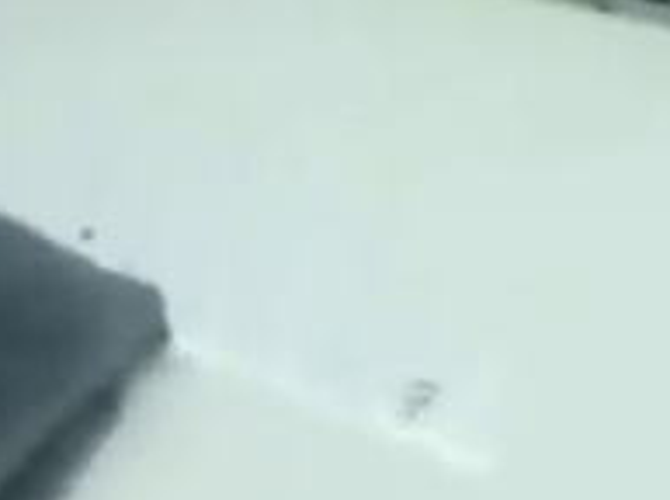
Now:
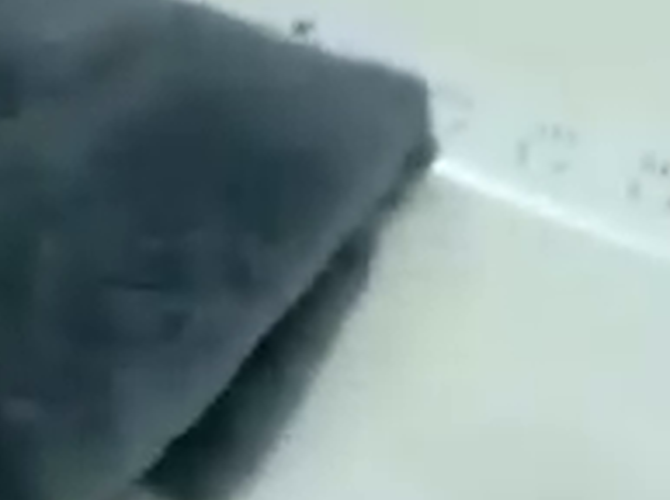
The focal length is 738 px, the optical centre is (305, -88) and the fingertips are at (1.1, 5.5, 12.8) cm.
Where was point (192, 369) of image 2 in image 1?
out of view
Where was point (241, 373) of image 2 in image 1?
[29, 461]
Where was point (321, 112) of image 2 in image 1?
[85, 299]
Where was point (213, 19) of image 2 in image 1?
[12, 225]
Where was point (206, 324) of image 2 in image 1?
[3, 427]
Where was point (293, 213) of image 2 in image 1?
[66, 358]
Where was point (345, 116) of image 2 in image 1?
[102, 304]
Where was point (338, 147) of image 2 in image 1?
[97, 322]
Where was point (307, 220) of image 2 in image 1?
[76, 365]
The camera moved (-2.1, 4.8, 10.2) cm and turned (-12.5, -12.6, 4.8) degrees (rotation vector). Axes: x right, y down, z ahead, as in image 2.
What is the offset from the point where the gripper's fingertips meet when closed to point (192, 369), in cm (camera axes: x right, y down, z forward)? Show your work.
Match in image 1: out of view, so can't triangulate
Depth by eye ≈ 13.9 cm
Right of the camera ≈ -2.5 cm
Down from the camera ≈ 10.1 cm
From the fingertips = (right, down, depth) − fingertips = (-2.5, 10.1, 13.9) − (1.1, 5.5, 12.8) = (-3.6, 4.6, 1.1) cm
Between the fingers? no
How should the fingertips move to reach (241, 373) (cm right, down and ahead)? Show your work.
Match in image 1: (29, 461)
Lens distortion: too large to triangulate
Depth by eye ≈ 17.2 cm
Right of the camera ≈ -1.7 cm
Down from the camera ≈ 12.5 cm
From the fingertips = (right, down, depth) − fingertips = (-1.7, 12.5, 17.2) − (1.1, 5.5, 12.8) = (-2.8, 7.0, 4.4) cm
Between the fingers? no
